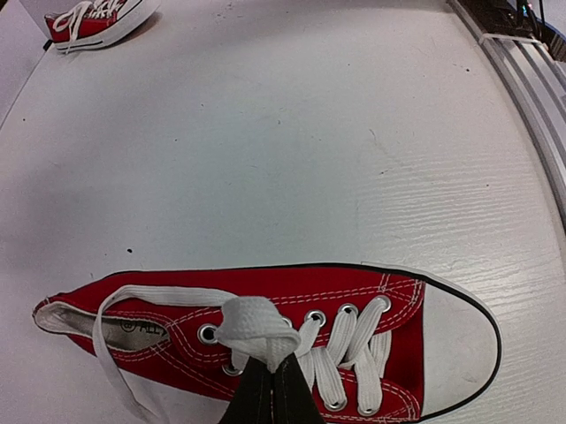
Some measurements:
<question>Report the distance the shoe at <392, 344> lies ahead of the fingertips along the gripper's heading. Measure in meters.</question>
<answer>0.020</answer>
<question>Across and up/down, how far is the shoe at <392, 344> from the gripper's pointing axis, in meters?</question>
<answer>right 0.053; down 0.023</answer>
